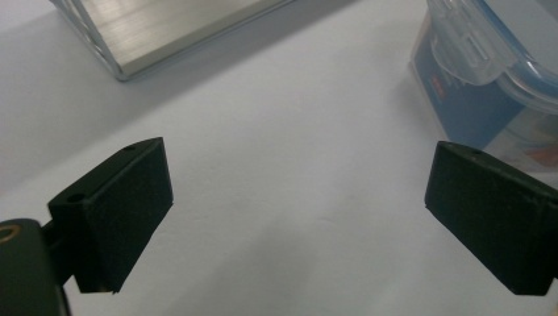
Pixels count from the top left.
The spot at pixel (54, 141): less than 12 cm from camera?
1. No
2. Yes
1
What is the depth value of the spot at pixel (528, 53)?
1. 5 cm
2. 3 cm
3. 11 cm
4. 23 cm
3
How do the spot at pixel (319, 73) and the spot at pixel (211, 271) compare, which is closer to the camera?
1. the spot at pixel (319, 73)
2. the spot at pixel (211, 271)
2
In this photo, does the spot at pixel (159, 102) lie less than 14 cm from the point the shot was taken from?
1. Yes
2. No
2
